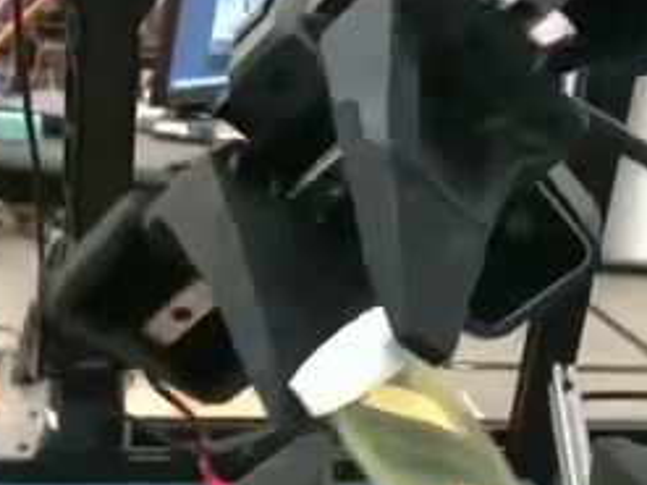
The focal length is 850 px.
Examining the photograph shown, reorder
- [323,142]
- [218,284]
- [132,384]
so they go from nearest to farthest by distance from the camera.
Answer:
1. [218,284]
2. [323,142]
3. [132,384]

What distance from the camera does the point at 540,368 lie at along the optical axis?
67.4cm

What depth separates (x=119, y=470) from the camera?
63.0cm

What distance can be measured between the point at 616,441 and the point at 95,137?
0.502 m

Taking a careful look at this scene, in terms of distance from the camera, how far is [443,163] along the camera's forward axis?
16.9cm

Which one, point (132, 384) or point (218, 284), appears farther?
point (132, 384)

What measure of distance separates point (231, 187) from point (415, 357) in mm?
73

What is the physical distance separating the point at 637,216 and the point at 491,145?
13.721 ft

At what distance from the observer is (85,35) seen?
54.2 cm

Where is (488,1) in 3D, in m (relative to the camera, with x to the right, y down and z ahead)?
(0.034, -0.048, 0.173)

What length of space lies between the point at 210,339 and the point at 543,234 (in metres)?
0.103

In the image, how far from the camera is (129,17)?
1.805 ft

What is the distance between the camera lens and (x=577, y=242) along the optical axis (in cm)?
24.3

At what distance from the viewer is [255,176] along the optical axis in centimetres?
21.6

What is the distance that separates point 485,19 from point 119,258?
0.395ft

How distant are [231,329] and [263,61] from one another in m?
0.076

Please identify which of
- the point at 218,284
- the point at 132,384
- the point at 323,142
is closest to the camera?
the point at 218,284

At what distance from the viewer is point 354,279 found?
0.708 feet

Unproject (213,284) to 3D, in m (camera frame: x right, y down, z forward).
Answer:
(-0.023, 0.009, 0.180)

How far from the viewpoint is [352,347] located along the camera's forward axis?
14.4cm

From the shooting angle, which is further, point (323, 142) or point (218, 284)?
point (323, 142)

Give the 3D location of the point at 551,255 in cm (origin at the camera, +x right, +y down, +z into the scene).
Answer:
(6.7, 0.4, 24.5)
